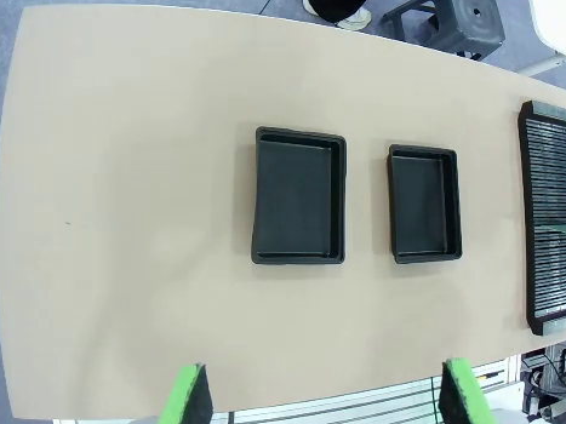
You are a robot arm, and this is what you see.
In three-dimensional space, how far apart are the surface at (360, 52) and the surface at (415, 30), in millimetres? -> ~1261 millimetres
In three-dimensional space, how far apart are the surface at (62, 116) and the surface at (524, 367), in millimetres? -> ~2098 millimetres
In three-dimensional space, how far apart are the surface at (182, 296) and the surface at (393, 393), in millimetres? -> ~507 millimetres
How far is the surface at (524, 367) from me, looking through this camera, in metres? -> ~1.775 metres
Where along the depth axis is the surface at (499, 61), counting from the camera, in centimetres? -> ~197.4 centimetres
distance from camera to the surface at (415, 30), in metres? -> ~1.748 metres
